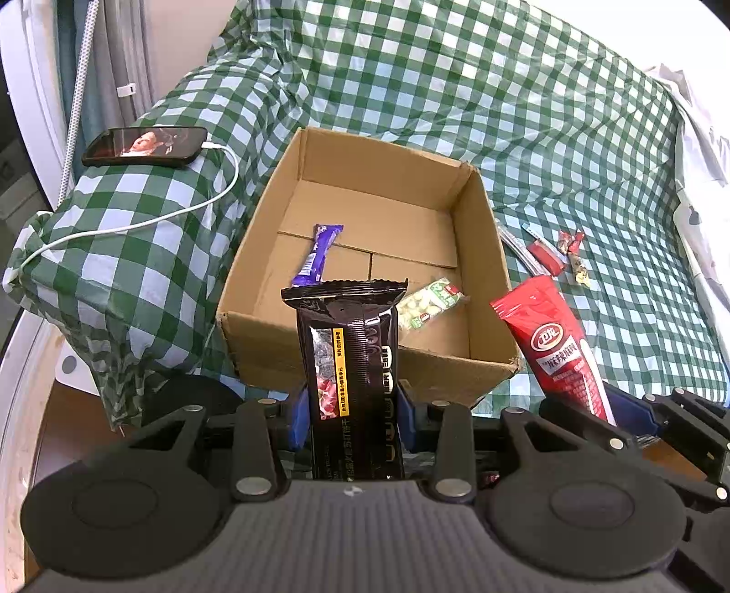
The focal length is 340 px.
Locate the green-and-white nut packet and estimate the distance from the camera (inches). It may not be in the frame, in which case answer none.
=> (429, 306), 15.7 inches
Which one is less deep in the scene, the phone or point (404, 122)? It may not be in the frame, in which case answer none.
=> the phone
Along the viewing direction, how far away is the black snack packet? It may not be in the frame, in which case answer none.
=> 5.3 inches
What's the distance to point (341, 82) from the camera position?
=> 24.7 inches
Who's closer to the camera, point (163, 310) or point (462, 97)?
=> point (163, 310)
